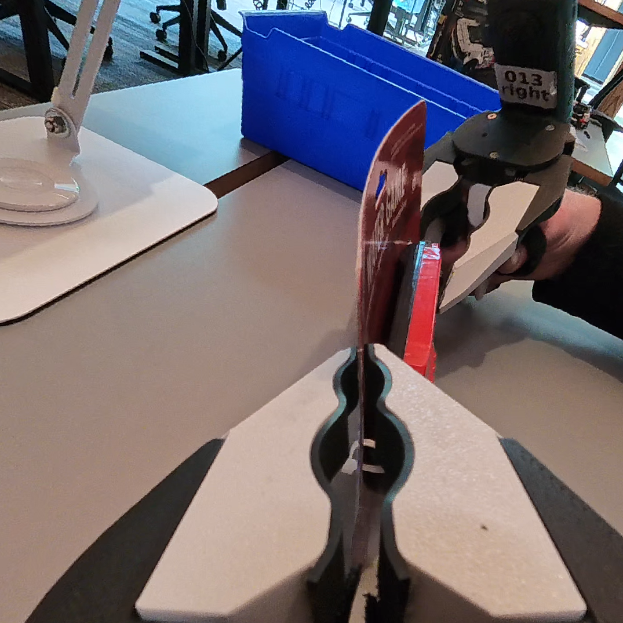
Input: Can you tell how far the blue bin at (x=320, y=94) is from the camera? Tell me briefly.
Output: 48.6 cm from the camera.
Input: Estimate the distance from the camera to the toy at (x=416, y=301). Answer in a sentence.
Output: I'd say 19.0 cm.
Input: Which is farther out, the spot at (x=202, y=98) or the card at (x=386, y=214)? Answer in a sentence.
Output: It's the spot at (x=202, y=98).
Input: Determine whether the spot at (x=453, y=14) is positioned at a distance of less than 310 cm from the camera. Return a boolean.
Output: true
